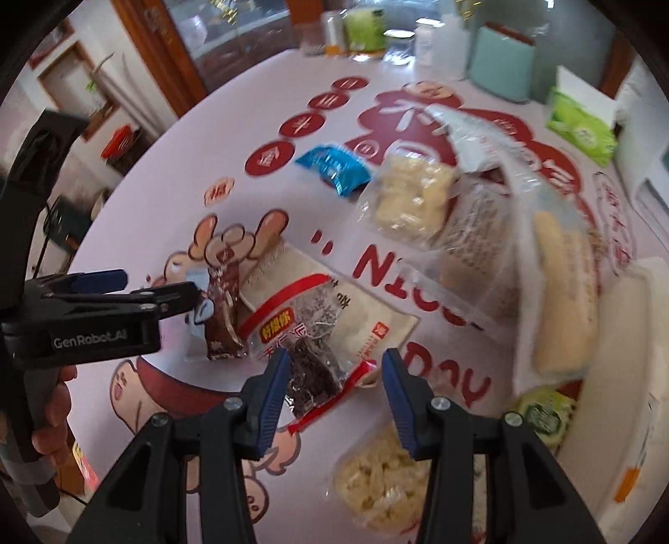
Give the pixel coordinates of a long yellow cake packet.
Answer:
(560,293)

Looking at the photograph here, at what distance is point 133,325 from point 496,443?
14.7cm

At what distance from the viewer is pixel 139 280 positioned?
220 mm

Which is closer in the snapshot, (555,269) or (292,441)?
(555,269)

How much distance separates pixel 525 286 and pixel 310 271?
0.141 meters

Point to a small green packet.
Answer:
[539,414]

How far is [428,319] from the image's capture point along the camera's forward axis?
17.1 centimetres

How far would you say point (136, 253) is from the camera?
0.236 m

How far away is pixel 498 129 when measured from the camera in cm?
18.6

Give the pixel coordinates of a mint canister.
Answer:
(501,58)

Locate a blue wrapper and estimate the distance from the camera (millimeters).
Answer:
[334,167], 206 millimeters

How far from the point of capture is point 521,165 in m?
0.118

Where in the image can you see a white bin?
[627,356]

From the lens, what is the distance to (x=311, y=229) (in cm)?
20.9

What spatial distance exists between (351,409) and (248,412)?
0.102m

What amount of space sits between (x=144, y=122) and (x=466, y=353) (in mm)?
1555

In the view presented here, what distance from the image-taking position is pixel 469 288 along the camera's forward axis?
142 mm

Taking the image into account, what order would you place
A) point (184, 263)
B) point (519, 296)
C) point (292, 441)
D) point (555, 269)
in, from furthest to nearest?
point (184, 263) → point (292, 441) → point (519, 296) → point (555, 269)

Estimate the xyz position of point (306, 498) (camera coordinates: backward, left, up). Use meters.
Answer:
(-0.135, 0.020, -0.149)

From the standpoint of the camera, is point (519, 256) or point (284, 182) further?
point (284, 182)

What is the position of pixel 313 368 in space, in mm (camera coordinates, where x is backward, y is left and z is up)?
(-137, 12, -45)

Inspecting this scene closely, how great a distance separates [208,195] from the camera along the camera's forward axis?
245mm
